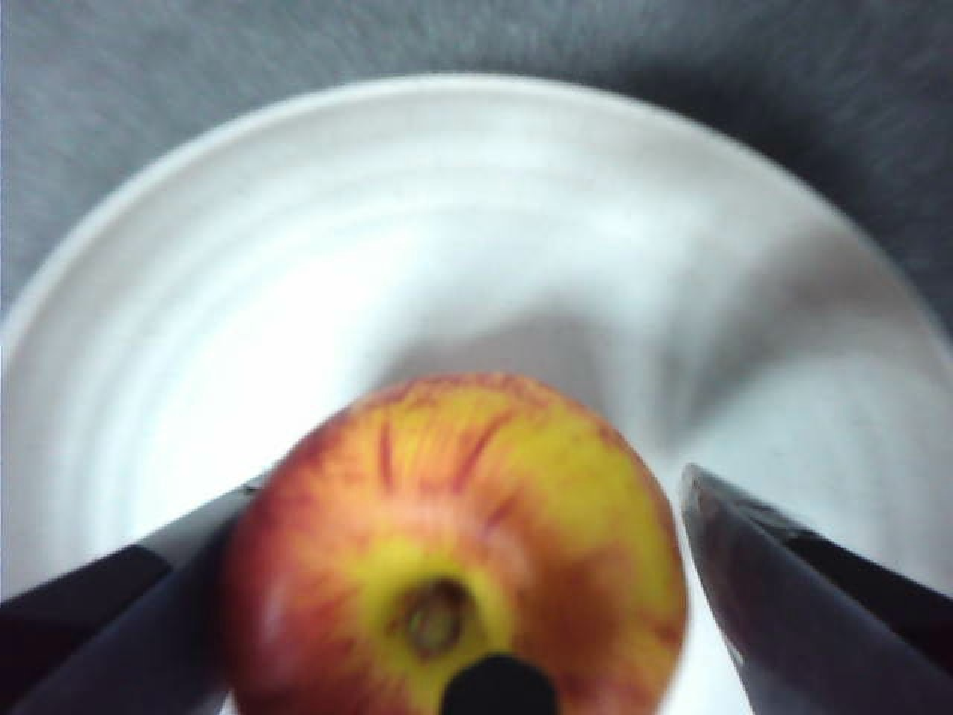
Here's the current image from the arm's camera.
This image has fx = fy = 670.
- Would the gripper have to move left or right to meet the cream plate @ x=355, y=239?
[1] left
[2] right
- [1]
- How far does the apple sit to either side of the jaws (cm)?
- left by 0.3cm
- How far ahead, along the approach direction, is the cream plate from the gripper fingers?
[1] 1.6cm
[2] 3.1cm
- [1]
